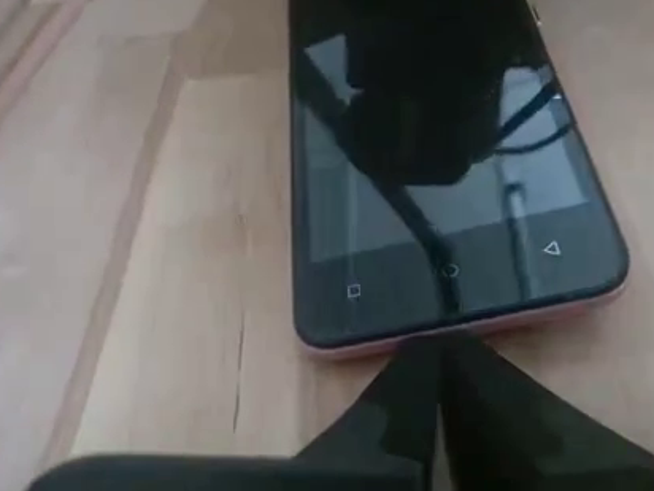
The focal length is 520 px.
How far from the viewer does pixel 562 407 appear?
66 millimetres

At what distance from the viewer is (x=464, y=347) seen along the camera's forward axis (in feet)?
0.301

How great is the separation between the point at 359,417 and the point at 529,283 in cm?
5.5

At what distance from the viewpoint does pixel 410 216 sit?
12.0cm

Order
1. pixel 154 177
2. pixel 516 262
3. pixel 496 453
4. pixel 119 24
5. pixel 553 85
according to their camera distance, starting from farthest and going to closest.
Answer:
pixel 119 24 > pixel 154 177 > pixel 553 85 > pixel 516 262 > pixel 496 453

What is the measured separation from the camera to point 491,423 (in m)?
0.068

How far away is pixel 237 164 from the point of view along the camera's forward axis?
16.5cm

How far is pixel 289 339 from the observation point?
0.123 m

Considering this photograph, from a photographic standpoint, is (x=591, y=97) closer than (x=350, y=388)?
No

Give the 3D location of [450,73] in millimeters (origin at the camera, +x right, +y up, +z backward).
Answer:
(35, 48, -144)

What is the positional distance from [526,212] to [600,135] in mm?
53

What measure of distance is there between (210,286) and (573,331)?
0.090m

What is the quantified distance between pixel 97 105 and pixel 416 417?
18.3 centimetres

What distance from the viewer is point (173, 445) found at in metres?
0.112

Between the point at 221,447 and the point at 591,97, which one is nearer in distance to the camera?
the point at 221,447

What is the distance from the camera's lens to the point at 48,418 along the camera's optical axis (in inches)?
4.84

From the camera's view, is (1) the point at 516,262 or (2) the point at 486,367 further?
(1) the point at 516,262

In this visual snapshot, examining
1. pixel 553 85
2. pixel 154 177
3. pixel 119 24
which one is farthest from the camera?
pixel 119 24

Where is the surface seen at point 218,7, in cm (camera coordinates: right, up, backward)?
(-4.6, 10.4, -23.4)

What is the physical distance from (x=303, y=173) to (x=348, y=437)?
0.086 m

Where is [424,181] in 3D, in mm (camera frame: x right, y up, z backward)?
(24, 15, -125)

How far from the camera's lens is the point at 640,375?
0.100m

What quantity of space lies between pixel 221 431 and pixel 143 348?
31mm
